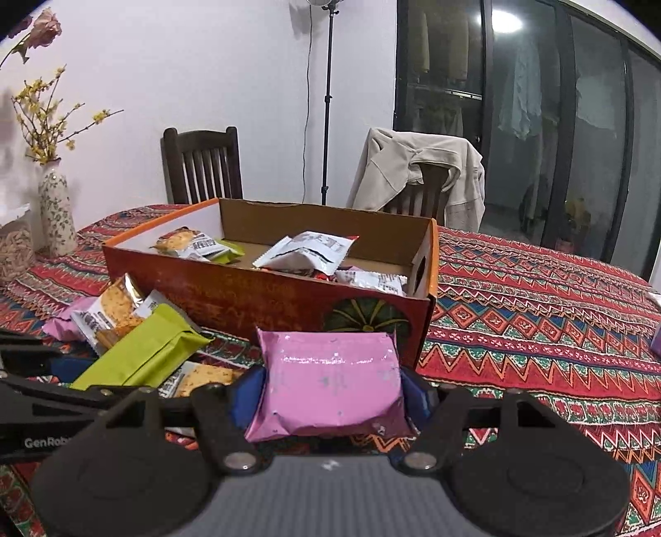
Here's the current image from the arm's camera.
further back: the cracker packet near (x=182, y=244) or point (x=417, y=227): point (x=417, y=227)
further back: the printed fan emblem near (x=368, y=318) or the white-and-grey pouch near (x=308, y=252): the white-and-grey pouch
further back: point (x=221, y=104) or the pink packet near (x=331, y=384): point (x=221, y=104)
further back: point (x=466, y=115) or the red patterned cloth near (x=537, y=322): point (x=466, y=115)
